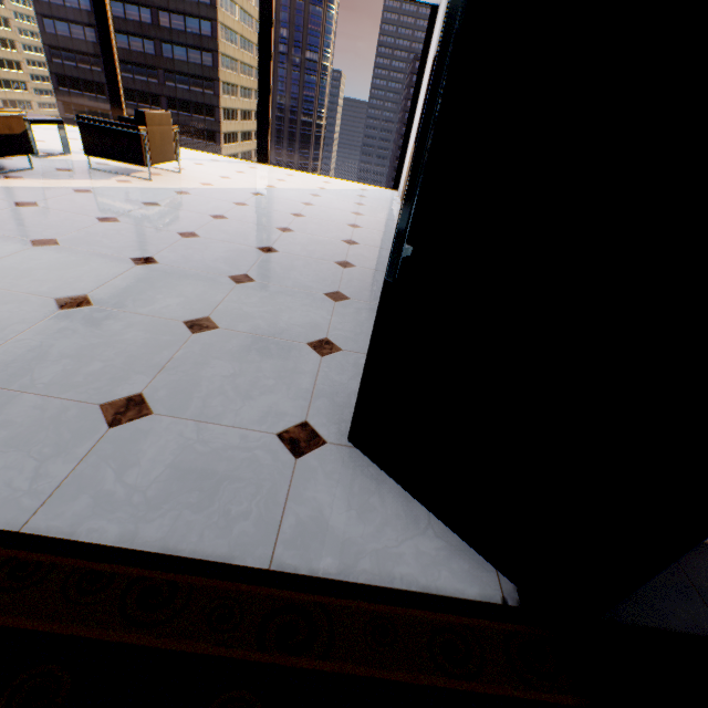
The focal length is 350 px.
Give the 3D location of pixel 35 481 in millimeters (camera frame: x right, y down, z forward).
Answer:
(-1065, 428, 1186)

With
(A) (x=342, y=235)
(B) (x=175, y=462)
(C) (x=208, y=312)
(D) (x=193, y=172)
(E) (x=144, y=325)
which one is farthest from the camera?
(D) (x=193, y=172)

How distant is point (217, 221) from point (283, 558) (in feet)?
11.9

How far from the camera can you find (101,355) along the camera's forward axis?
5.75 feet

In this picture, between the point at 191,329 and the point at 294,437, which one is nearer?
the point at 294,437

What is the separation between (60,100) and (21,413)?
82903 mm

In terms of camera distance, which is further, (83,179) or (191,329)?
(83,179)

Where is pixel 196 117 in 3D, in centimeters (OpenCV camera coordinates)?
(-2541, -3807, 5706)

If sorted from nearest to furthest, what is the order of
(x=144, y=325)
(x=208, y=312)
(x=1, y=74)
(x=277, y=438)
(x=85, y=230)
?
(x=277, y=438)
(x=144, y=325)
(x=208, y=312)
(x=85, y=230)
(x=1, y=74)

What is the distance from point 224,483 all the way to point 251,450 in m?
0.17

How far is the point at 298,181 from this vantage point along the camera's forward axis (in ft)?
21.8

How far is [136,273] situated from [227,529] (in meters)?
2.11

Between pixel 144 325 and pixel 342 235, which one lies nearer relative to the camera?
pixel 144 325

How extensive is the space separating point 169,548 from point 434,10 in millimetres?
8543

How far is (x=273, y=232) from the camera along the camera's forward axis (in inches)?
151

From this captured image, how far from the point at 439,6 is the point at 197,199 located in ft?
18.2

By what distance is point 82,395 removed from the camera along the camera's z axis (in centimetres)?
152

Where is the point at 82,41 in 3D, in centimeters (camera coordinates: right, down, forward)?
(-4042, -4651, 5269)

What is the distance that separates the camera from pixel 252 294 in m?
2.56

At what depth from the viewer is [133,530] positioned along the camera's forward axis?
1.11 metres

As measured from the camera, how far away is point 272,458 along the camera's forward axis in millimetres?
1424

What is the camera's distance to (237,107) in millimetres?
62594

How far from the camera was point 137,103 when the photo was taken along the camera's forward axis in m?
56.5
